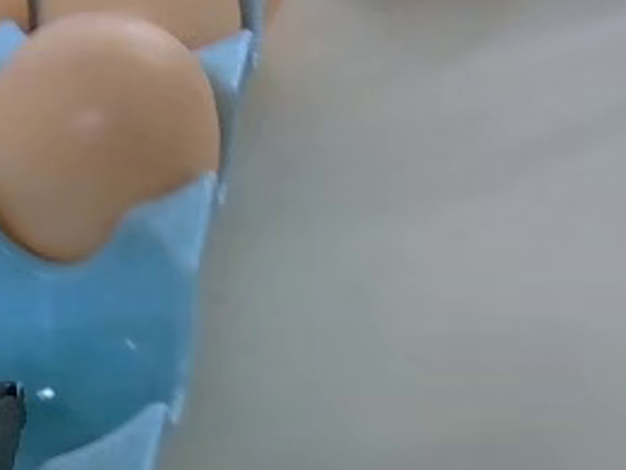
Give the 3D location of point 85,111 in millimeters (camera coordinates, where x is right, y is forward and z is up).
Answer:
(-35, 146, 19)

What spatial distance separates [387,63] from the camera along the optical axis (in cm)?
24.0

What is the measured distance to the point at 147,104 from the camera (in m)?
0.149

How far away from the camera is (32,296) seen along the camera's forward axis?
5.70 inches

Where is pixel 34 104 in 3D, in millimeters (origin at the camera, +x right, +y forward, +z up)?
(-43, 148, 20)

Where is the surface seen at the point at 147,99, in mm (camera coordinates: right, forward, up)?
(-26, 149, 21)

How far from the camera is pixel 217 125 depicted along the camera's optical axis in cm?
16.4

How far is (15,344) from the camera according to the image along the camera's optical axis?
0.142 metres

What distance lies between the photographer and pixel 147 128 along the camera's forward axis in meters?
0.148

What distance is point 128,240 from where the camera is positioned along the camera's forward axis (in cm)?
14.1

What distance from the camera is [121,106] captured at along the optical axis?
0.147 metres

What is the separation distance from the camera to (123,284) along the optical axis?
0.140 meters

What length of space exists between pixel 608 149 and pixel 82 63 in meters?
0.112
